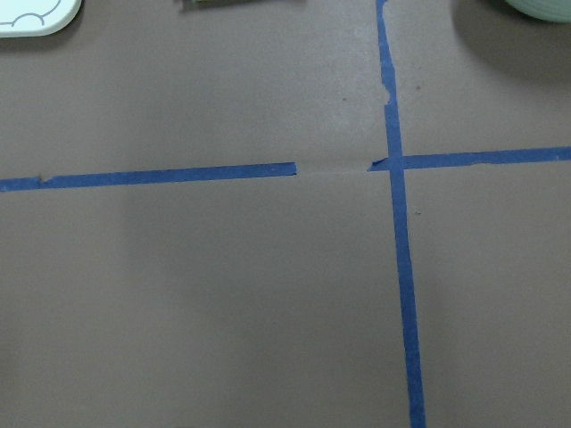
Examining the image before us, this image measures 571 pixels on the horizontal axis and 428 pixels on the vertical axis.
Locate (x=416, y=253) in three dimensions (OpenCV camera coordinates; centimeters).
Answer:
(8.9, 2.8, 28.5)

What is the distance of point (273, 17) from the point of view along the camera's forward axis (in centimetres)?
32.6

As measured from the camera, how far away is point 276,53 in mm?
320

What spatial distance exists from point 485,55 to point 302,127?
14.7cm

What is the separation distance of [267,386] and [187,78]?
235 millimetres

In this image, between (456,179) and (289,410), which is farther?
(456,179)

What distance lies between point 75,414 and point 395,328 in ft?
0.739

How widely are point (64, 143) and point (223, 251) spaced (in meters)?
0.151

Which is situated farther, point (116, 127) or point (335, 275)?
point (116, 127)

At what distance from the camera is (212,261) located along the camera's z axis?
0.962ft

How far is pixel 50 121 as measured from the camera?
322 millimetres

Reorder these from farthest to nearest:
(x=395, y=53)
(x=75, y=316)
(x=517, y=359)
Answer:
(x=395, y=53) → (x=75, y=316) → (x=517, y=359)

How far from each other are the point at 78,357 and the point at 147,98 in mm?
196

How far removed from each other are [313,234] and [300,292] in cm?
4.2

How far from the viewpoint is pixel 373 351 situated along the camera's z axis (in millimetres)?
275

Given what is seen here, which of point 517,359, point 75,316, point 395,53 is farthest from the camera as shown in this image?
point 395,53

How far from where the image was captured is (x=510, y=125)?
0.297 m

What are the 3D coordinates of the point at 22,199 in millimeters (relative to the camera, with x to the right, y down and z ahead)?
(-199, -10, 311)

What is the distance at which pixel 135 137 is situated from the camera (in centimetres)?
31.5

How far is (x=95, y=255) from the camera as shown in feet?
0.983

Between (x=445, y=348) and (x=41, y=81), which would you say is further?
(x=41, y=81)

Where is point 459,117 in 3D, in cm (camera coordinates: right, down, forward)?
(12.6, -7.0, 30.1)

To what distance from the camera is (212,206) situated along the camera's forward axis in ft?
0.987
